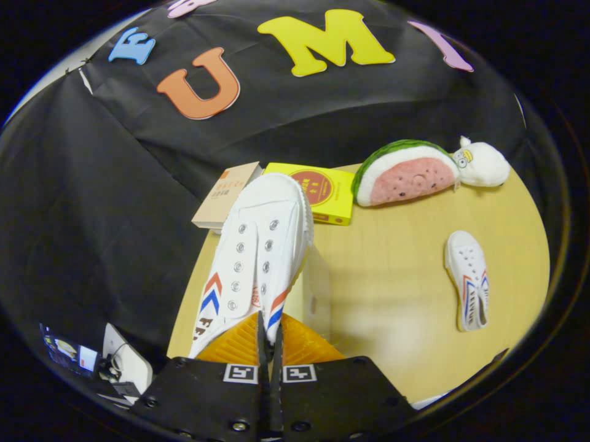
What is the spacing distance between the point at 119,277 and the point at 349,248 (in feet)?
3.016

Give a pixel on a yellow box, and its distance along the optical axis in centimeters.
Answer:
[328,199], 49.7 centimeters

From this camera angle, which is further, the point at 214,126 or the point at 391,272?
the point at 214,126

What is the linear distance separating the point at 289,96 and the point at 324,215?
486 millimetres

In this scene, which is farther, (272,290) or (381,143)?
(381,143)

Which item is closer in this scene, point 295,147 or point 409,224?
point 409,224

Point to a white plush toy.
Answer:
(482,162)

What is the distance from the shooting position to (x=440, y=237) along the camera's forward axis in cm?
36.8

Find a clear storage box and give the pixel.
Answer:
[316, 291]

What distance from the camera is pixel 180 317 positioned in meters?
0.464

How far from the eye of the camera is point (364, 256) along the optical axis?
0.423m

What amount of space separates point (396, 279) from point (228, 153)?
79.4 centimetres

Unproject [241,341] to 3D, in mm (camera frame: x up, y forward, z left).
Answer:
(-81, 92, 29)

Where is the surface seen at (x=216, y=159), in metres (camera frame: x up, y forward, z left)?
(0.316, 0.795, 0.345)

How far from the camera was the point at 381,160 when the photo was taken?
1.353ft

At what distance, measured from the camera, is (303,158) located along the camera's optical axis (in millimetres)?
753

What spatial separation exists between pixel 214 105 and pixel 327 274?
0.766 metres

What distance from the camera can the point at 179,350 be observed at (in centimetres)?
37.5

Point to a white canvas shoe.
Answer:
(260, 245)

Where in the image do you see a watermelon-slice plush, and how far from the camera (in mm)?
[408, 172], 393 mm

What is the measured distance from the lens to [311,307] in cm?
27.4

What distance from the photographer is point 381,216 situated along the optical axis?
1.554 ft

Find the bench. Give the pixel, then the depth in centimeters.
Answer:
[399, 294], 33.5 centimeters
